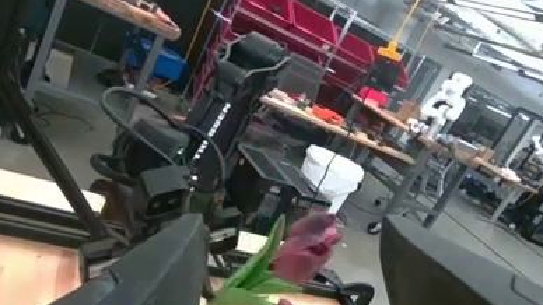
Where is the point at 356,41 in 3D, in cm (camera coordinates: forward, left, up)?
(487.9, -89.5, 118.9)

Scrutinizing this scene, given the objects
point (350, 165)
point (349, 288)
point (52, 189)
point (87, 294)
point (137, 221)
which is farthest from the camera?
point (350, 165)

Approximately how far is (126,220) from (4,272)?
0.23 meters

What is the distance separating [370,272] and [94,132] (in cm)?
225.2

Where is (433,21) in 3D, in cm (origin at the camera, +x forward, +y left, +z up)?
(554.6, -194.2, 158.2)

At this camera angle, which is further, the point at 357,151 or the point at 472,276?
the point at 357,151

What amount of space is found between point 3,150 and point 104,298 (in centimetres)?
270.7

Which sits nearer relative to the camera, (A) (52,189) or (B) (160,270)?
(B) (160,270)

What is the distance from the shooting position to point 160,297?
7.1 cm

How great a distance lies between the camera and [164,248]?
81mm

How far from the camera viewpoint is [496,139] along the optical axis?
5.56 m

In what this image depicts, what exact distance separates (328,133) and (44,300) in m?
3.42

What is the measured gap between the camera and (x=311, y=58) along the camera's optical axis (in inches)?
182.67

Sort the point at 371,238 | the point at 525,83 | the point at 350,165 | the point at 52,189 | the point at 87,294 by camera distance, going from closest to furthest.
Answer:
the point at 87,294
the point at 52,189
the point at 350,165
the point at 371,238
the point at 525,83

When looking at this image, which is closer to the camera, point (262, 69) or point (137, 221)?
point (137, 221)

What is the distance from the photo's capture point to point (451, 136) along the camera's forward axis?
4083 millimetres

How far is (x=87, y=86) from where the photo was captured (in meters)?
2.95

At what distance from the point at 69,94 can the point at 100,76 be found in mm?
489

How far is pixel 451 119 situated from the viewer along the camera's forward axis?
3.84m

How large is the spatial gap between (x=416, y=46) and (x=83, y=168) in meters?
4.36

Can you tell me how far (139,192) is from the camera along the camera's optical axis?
1.540 ft

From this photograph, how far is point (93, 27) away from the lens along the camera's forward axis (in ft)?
11.41

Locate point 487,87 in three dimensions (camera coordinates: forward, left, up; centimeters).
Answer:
(558.2, -260.4, 78.8)
